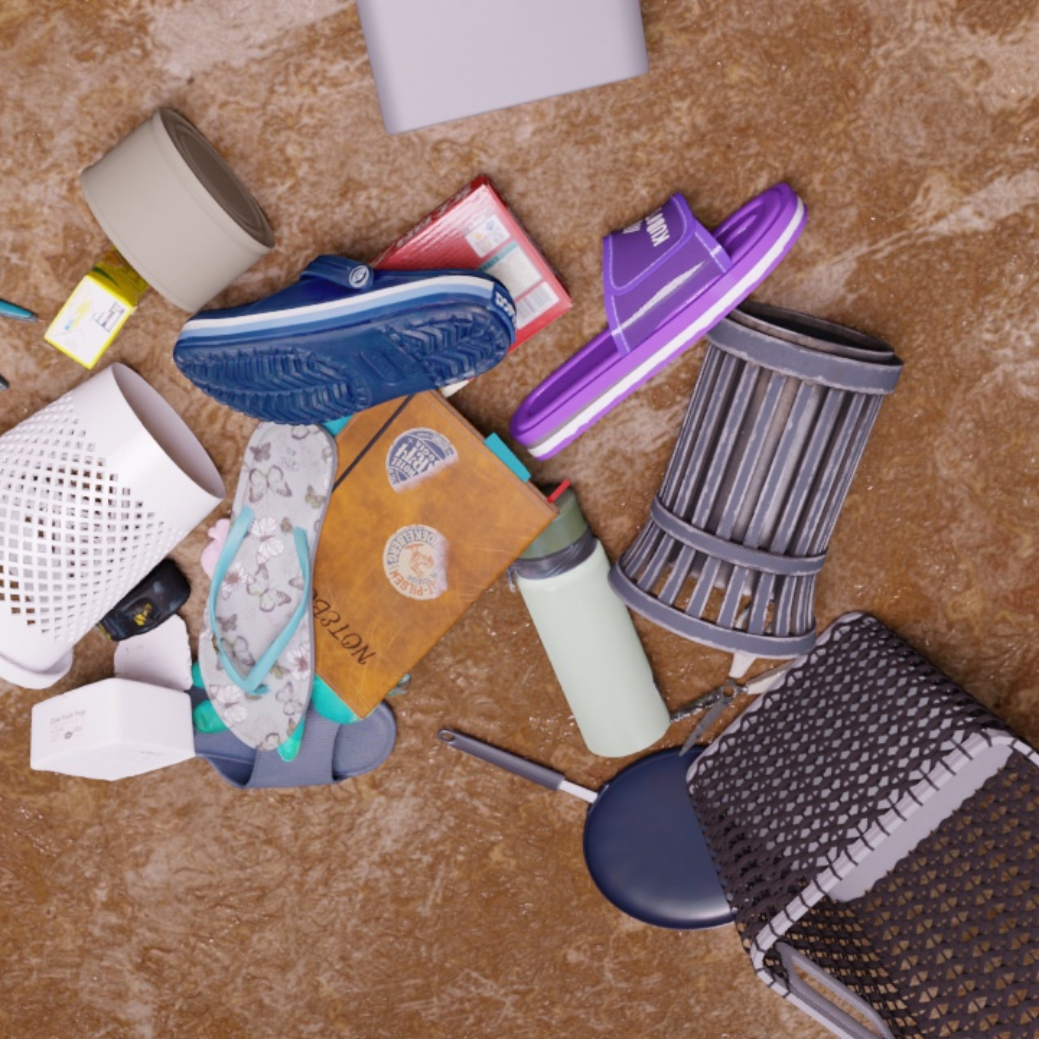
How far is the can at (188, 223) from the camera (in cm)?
94.6
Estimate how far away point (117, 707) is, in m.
1.036
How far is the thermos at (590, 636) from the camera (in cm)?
109.1
